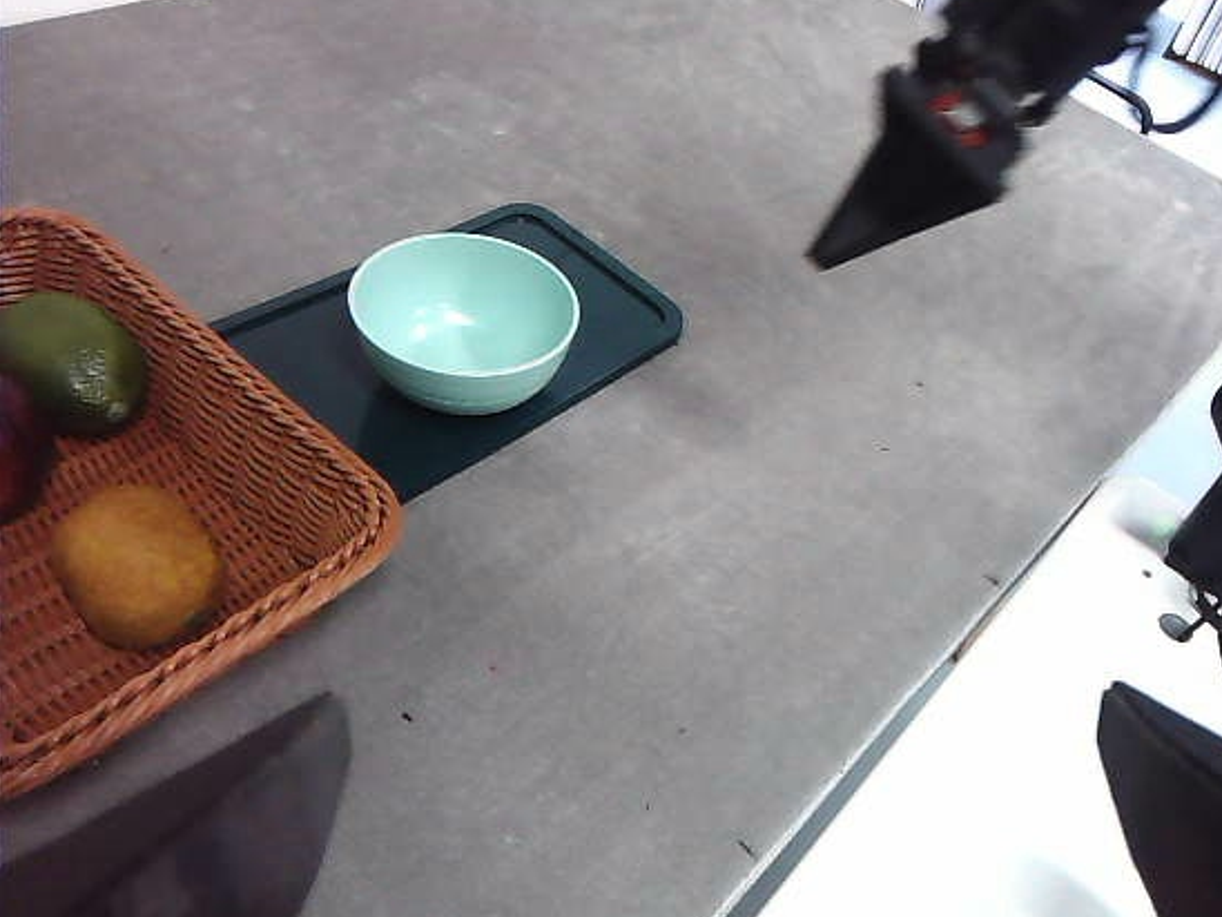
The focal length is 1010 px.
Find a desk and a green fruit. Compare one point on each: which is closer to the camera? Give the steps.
Desk: at (734, 541), depth ≈ 55.2 cm
Green fruit: at (70, 362), depth ≈ 46.4 cm
Comparison: 46.4 < 55.2
Closer to the camera: green fruit
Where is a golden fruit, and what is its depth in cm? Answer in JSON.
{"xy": [139, 567], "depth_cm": 40.8}
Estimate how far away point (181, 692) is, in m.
0.378
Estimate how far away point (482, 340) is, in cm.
61.1
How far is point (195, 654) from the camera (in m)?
0.381
